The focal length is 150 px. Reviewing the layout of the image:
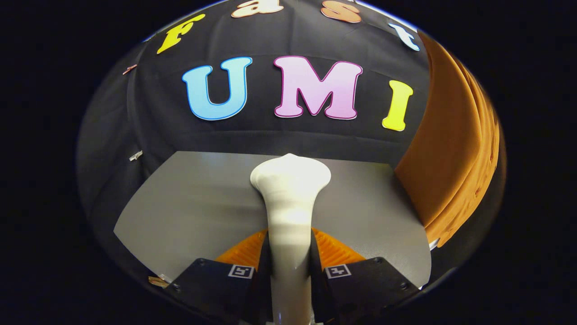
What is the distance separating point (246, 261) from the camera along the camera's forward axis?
81 millimetres

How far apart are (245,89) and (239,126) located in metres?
0.188

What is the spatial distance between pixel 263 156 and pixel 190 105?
0.540 meters

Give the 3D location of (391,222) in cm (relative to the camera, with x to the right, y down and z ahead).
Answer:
(14.0, 8.6, 15.9)

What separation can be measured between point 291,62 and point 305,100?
0.196 meters

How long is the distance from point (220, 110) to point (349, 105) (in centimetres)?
56.0

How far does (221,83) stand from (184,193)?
1.719 feet

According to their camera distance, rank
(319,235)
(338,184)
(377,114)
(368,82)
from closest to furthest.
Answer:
(319,235), (338,184), (368,82), (377,114)

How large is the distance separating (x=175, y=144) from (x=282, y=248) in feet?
2.719

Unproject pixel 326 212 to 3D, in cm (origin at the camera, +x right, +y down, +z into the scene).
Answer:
(4.7, 6.9, 19.1)

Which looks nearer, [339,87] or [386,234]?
[386,234]

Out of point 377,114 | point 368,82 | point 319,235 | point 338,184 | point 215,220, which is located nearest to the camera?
point 319,235

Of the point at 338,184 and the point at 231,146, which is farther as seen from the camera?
the point at 231,146

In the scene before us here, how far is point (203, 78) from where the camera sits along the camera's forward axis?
421 millimetres

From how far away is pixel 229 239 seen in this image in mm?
152

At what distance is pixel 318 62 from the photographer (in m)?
0.428

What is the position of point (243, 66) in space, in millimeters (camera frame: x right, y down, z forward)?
(-187, -460, 419)

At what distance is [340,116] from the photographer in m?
0.588

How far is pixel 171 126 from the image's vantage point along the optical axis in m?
0.535

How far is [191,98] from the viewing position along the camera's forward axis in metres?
0.470

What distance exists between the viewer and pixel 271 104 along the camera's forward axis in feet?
1.787

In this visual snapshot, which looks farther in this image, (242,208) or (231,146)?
(231,146)

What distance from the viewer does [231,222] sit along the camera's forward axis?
17.3 centimetres
